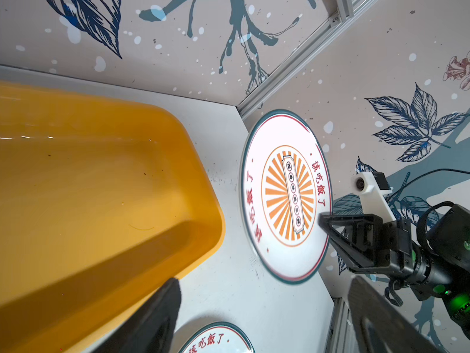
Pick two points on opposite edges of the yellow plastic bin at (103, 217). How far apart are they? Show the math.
Physical size ~ 25.7 cm
Edges: (103, 98), (103, 334)
Size in pixels = 334 - 98 = 236 px
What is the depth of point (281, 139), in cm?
22.4
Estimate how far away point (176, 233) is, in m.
0.340
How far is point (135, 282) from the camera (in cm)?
26.1
